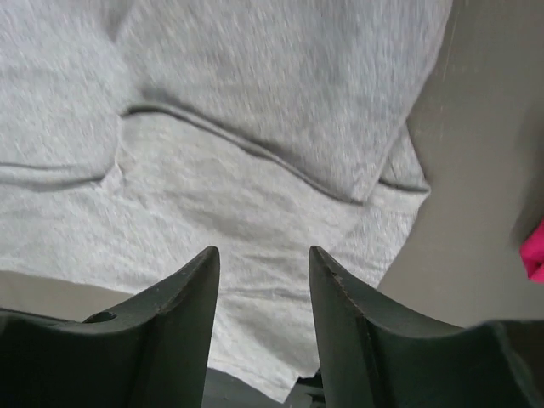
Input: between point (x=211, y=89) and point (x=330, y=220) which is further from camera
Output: point (x=330, y=220)
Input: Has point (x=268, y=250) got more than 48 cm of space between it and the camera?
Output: no
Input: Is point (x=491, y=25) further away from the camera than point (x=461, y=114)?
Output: no
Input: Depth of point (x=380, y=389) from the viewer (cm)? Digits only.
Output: 6.2
